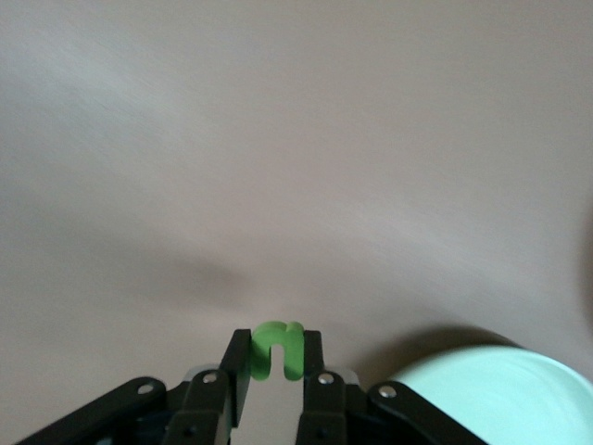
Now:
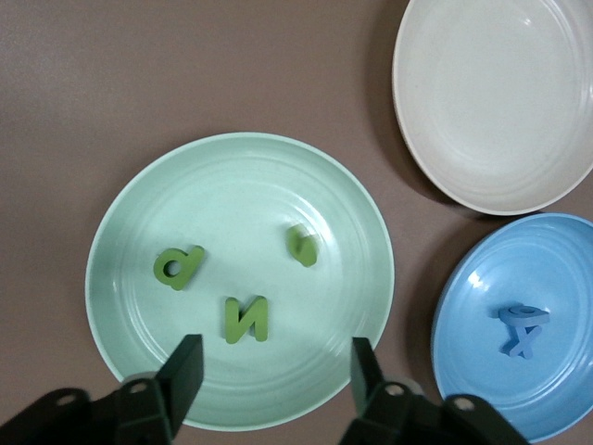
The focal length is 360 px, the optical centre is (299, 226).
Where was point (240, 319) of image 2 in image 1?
out of view
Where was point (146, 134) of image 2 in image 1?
[377, 336]
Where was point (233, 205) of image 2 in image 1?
[457, 404]
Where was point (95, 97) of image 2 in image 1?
[334, 304]
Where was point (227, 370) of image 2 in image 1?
out of view
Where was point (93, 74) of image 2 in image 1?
[333, 282]
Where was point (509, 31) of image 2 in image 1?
out of view
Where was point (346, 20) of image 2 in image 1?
[574, 209]
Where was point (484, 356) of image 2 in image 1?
out of view
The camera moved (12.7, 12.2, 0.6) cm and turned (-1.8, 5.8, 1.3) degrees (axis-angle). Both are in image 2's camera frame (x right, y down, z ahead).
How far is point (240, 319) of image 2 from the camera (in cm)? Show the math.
Same point in image 1: out of view, so can't triangulate
Depth ~ 24.9 cm
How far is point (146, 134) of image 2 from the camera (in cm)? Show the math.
Same point in image 1: (377, 336)
Lens distortion: small
Corrected for the turn = (377, 336) rotated by (1.8, -5.8, -1.3) degrees = (341, 321)
Shift in x = 341 - 146 = 195 px
Pixels from centre = 341 - 299 = 42 px
Depth = (focal length * move right - pixels from centre * move ahead) / shift = (360 * 12.7 - 42 * 0.6) / 195 = (4572 - 25.2) / 195 = 4546.8 / 195 = 23.3 cm
